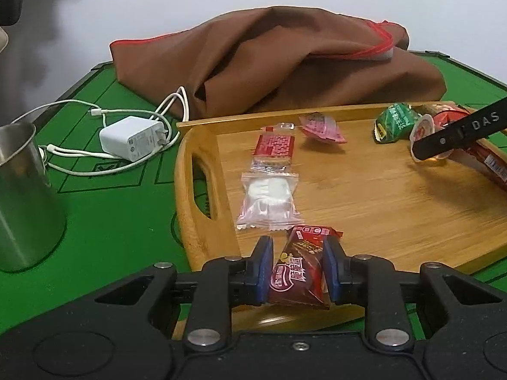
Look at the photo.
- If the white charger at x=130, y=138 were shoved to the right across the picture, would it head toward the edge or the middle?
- the middle
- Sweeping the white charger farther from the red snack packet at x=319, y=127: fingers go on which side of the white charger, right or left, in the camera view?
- right
